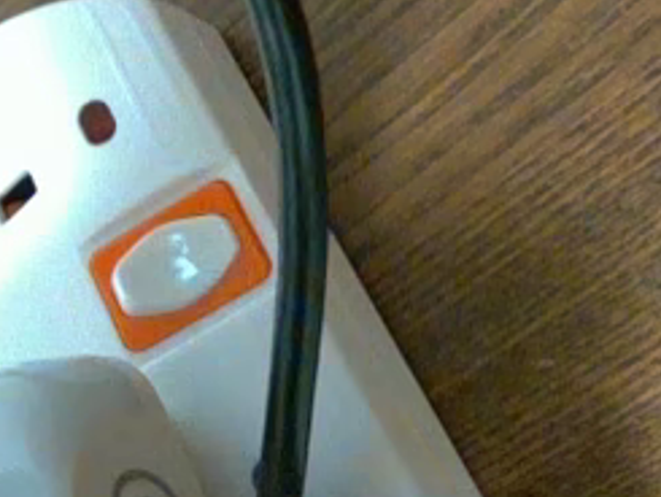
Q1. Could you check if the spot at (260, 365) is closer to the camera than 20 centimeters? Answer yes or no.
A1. Yes.

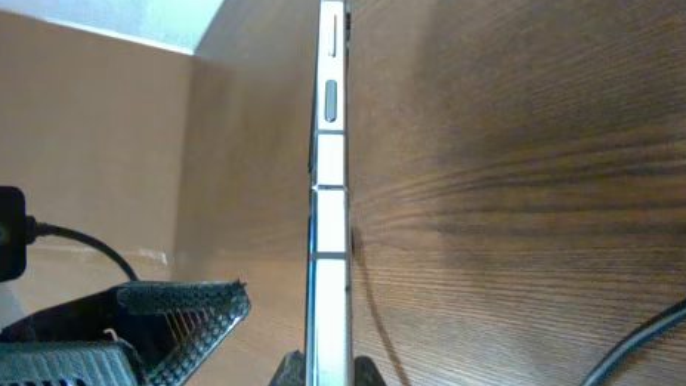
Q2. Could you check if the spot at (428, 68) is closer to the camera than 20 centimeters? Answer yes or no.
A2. No.

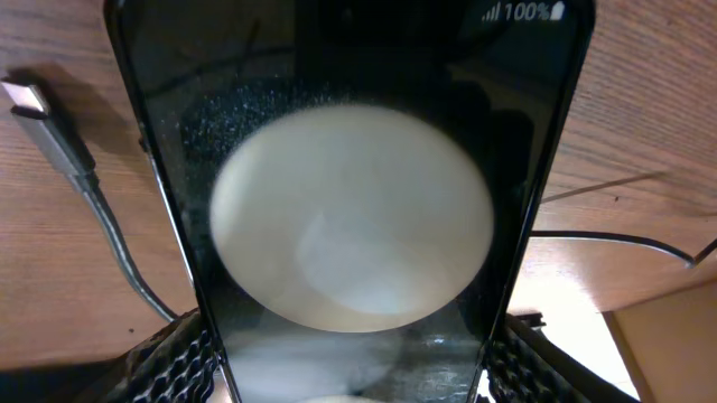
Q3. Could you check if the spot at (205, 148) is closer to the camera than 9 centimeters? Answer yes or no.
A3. Yes.

